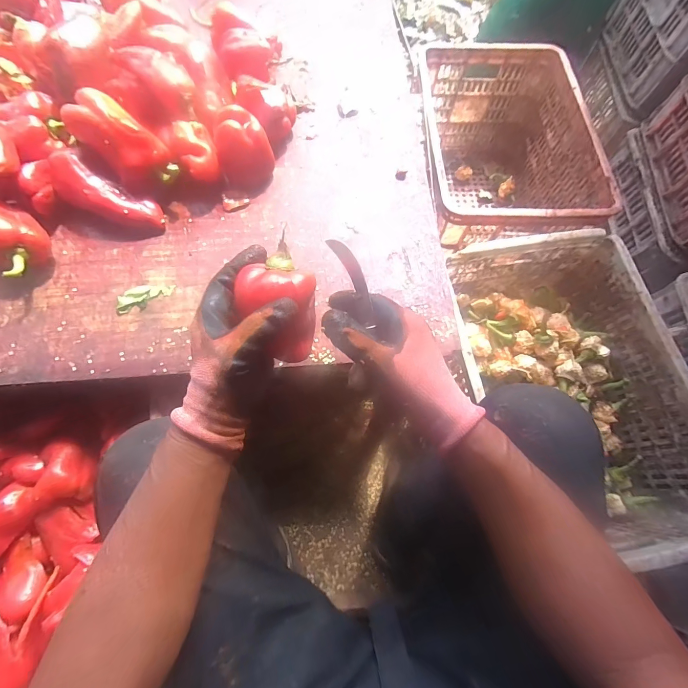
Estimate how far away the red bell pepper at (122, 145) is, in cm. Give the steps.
Opposite edges: (75, 95), (165, 181)
Real size ≈ 17.9 cm
Size in pixels = √((165 - 75)² + (181 - 95)²) = 124 px
Focal length ≈ 350 px
Depth = focal length · real size / size in pixels = 350 · 17.9 / 124 = 50.5 cm
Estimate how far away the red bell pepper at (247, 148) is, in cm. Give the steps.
Opposite edges: (233, 104), (255, 192)
Real size ≈ 14.3 cm
Size in pixels = √((255 - 233)² + (192 - 104)²) = 91 px
Depth = focal length · real size / size in pixels = 350 · 14.3 / 91 = 55.0 cm
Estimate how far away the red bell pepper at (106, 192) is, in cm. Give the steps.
Opposite edges: (47, 161), (162, 231)
Real size ≈ 19.7 cm
Size in pixels = √((162 - 47)² + (231 - 161)²) = 135 px
Depth = focal length · real size / size in pixels = 350 · 19.7 / 135 = 51.1 cm
